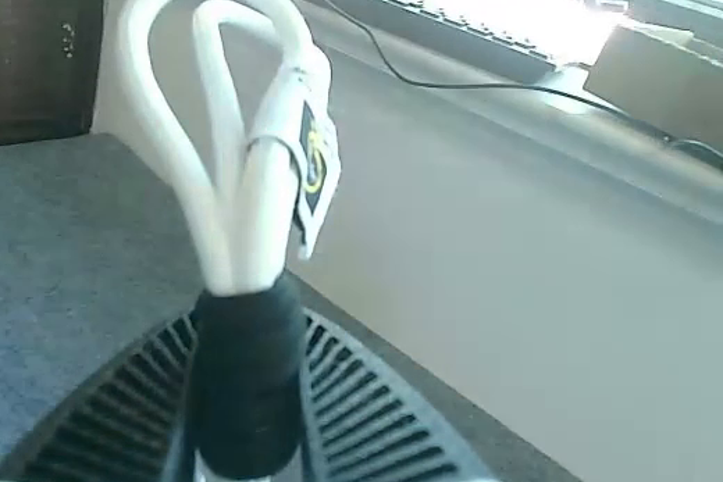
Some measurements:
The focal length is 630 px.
Determine the length of the black wrap. In millimeters, please. Digits only. -> 31
In the real world, how wide is the black wrap? In millimeters, please. Digits only. -> 17
